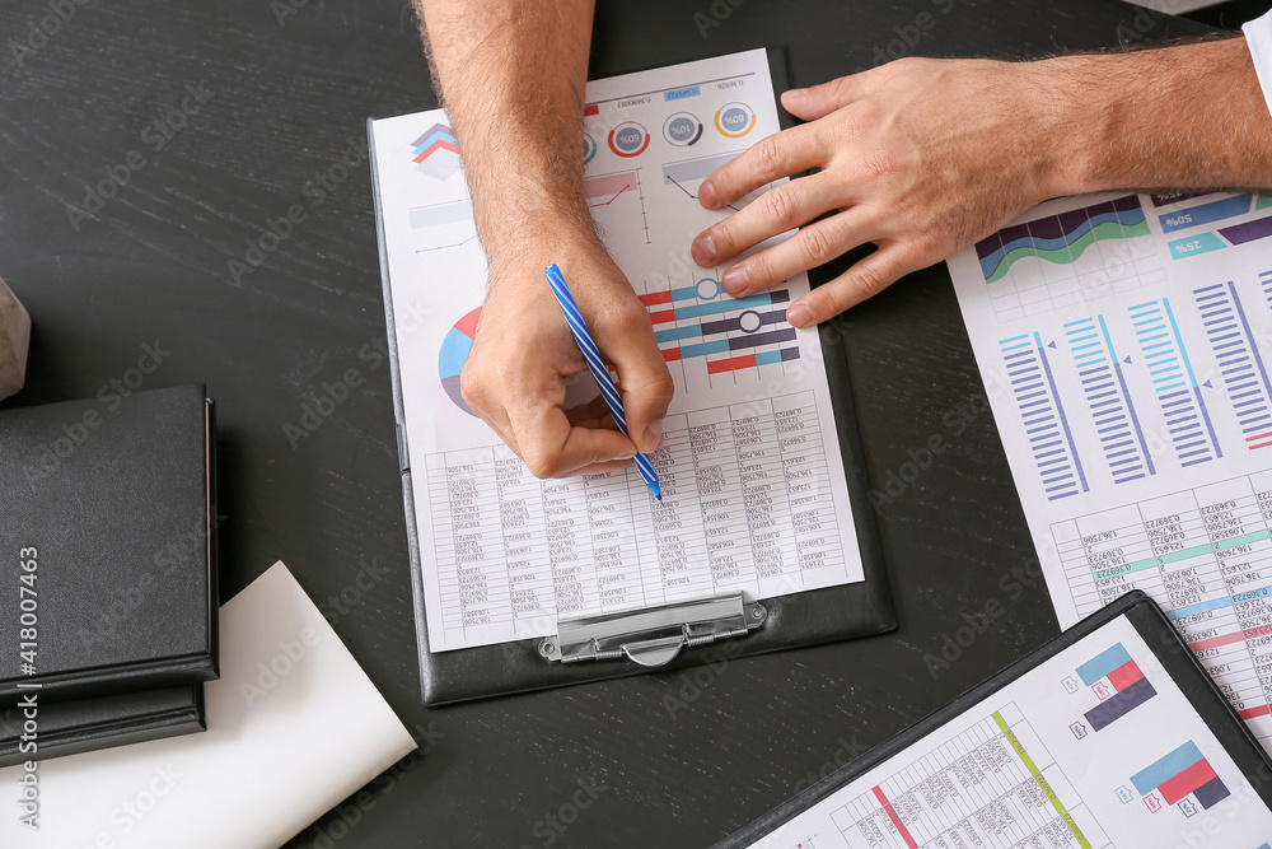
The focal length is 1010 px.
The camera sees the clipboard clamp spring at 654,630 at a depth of 48 centimeters.
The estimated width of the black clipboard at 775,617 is 22 centimeters.
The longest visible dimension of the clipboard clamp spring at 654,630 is 11 centimeters.
